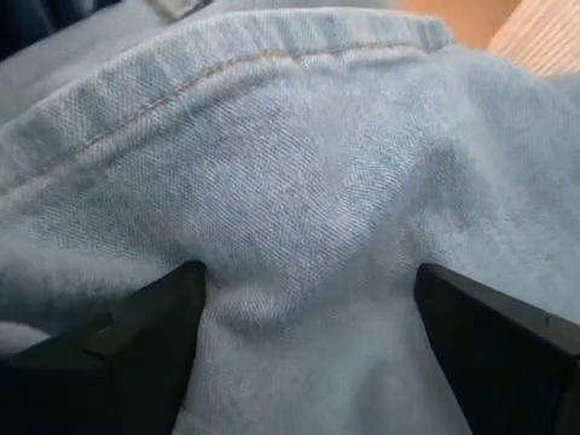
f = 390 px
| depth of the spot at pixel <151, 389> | 6.9 centimetres |
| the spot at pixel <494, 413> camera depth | 7.8 centimetres |
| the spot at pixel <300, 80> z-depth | 10.8 centimetres |
